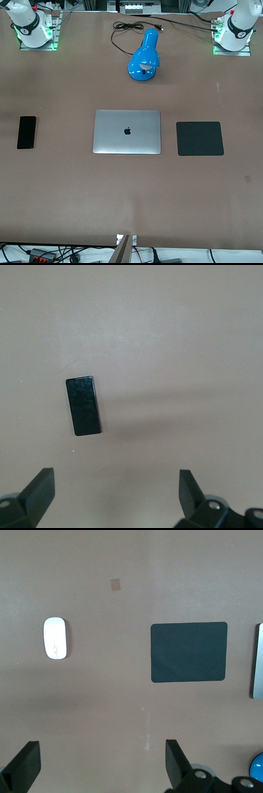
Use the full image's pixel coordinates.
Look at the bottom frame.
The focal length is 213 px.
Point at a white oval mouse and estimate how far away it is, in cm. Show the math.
Location: (55, 638)
Endpoints: (54, 617), (54, 659)
Size in the image = 659 − 617 = 42 px
True size ≈ 11.5 cm
Depth = focal length × true size ÷ size in the image = 213 × 11.5 ÷ 42 = 58.3 cm
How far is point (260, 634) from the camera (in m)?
0.569
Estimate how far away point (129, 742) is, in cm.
63.5
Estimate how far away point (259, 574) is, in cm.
54.3
